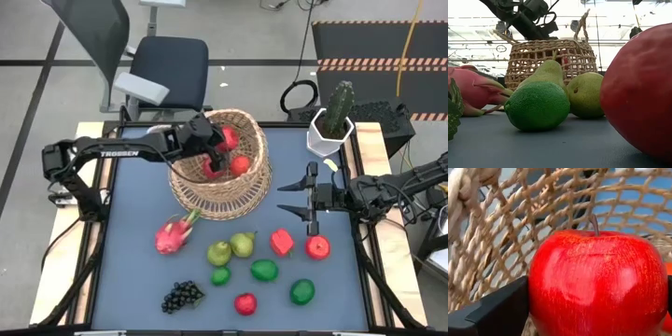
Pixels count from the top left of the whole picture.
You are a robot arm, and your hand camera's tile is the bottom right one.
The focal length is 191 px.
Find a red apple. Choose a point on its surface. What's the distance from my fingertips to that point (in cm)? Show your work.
Where the fingertips would meet: at (597, 286), depth ~ 11.0 cm
Red apple: at (597, 293), depth ~ 8.0 cm
Forward = object depth - fingertip depth = 8.0 - 11.0 = -3.0 cm
Right of the fingertips ~ -0.3 cm
Down from the fingertips ~ -0.2 cm
Straight-line distance = sqrt(forward**2 + right**2 + down**2) = sqrt((-3.0)**2 + (-0.3)**2 + (-0.2)**2) = 3.0 cm
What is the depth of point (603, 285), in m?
0.080
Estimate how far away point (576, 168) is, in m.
0.156
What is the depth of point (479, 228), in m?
0.131
